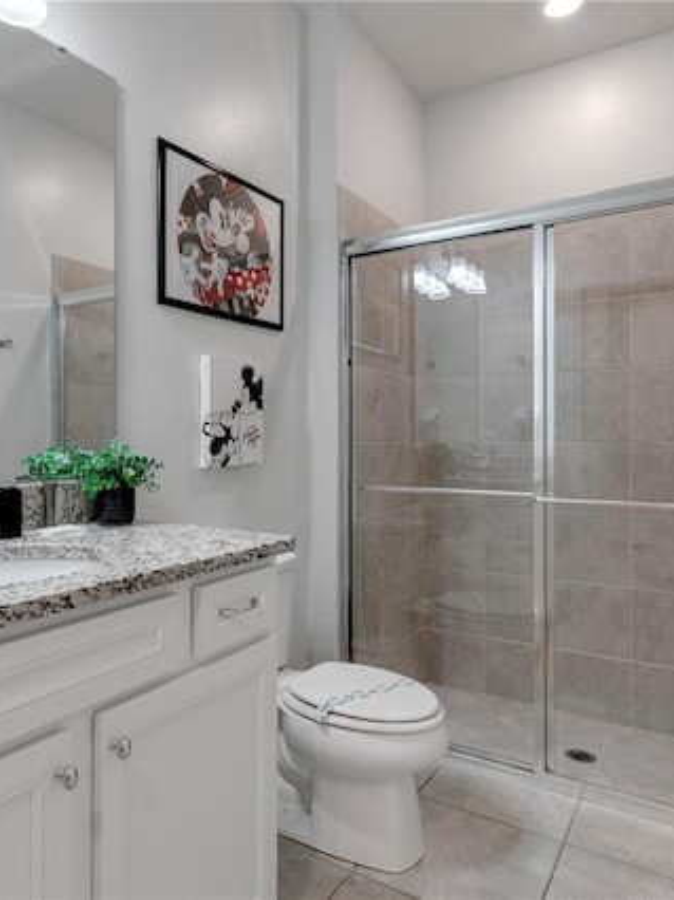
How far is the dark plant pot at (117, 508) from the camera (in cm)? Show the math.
Endpoints: (93, 505), (135, 505)
Physical size ~ 10.5 cm
Size in the image = 135 - 93 = 42 px
Focal length ~ 640 px
Distance = focal length * physical size / size in the image = 640 * 10.5 / 42 = 160.0 cm
